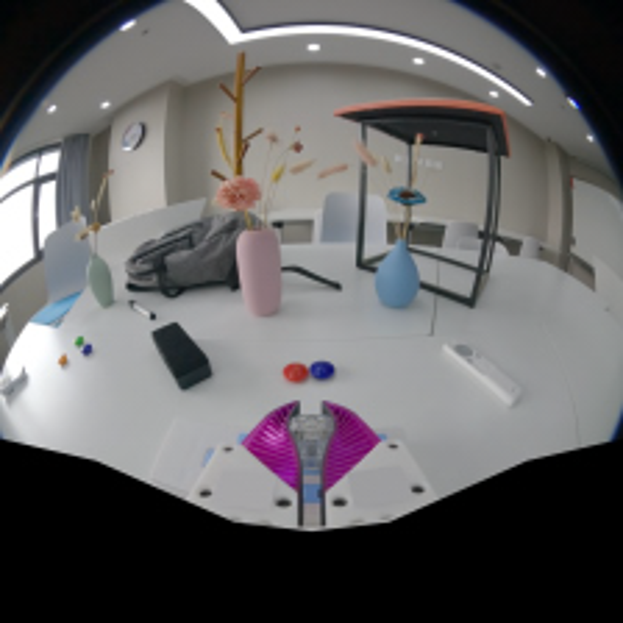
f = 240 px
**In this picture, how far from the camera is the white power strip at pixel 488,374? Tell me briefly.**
The camera is 25.5 centimeters from the white power strip at pixel 488,374.

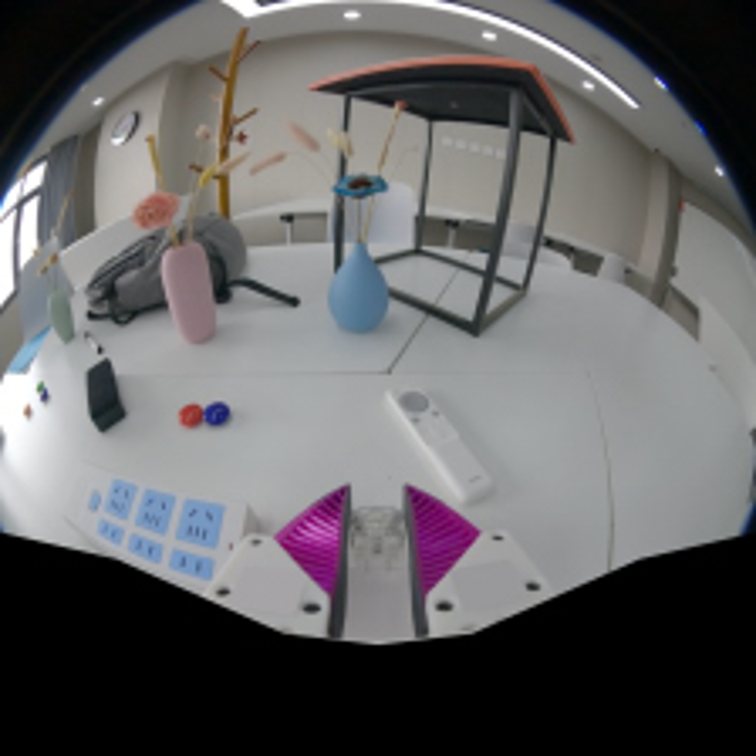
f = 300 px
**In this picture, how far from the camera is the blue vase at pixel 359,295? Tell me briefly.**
The camera is 39.5 centimeters from the blue vase at pixel 359,295.

